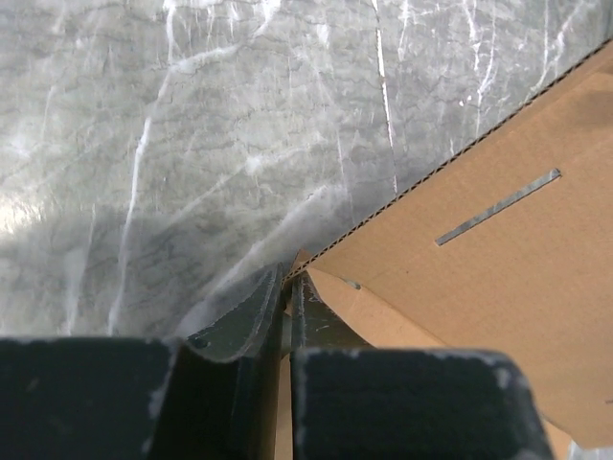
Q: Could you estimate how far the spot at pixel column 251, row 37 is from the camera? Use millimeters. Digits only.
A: 153
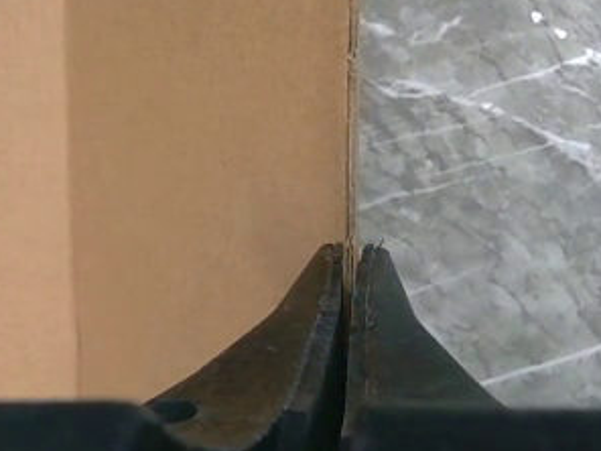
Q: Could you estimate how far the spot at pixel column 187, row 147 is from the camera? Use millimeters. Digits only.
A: 193
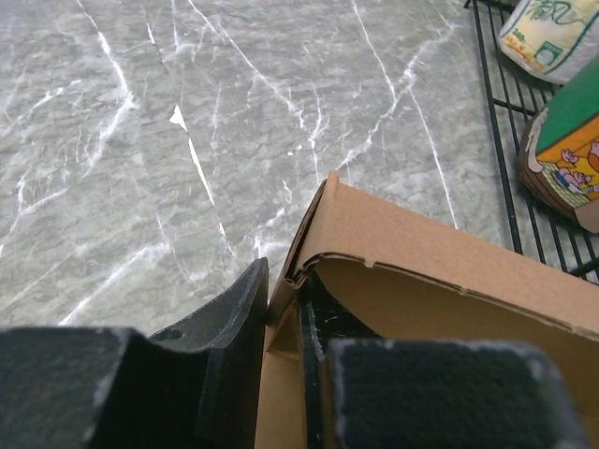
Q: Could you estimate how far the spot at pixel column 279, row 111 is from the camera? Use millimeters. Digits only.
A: 304
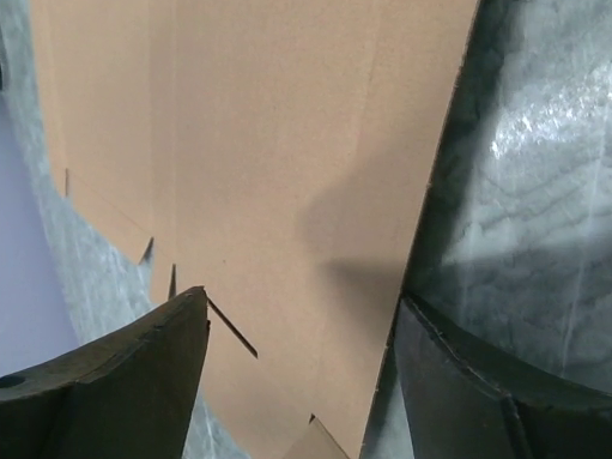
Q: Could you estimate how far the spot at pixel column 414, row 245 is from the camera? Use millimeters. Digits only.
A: 141
